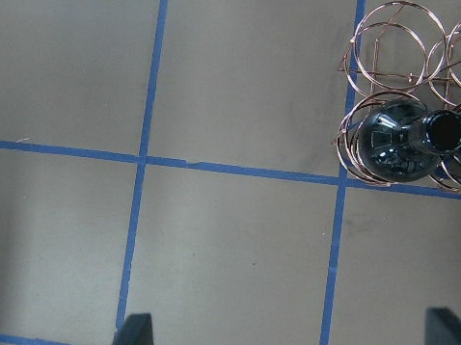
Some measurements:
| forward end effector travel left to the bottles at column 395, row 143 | 198 millimeters. |
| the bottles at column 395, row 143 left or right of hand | Right. |
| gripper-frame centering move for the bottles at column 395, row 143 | 100 millimeters right, 46 millimeters up. |
